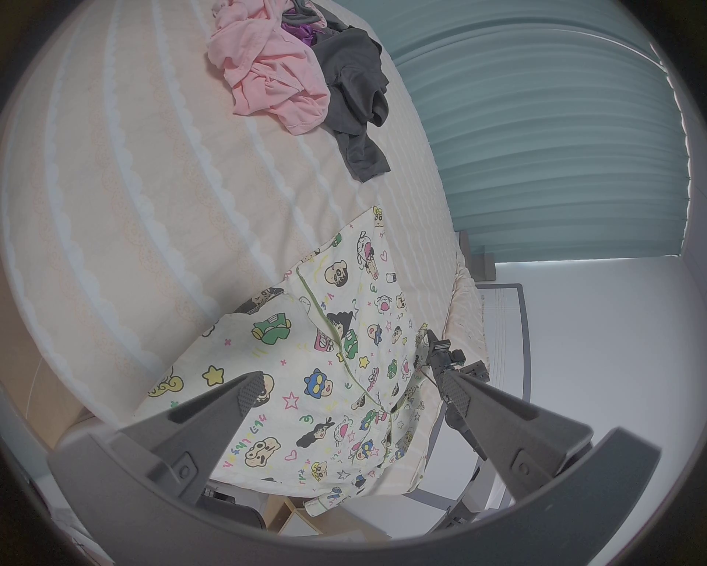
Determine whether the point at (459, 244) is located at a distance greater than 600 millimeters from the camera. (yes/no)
Yes.

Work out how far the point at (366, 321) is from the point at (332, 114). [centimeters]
Around 36.7 centimeters.

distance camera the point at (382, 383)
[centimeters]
Around 38.4 centimeters.

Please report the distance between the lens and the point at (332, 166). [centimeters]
Around 29.0 centimeters.

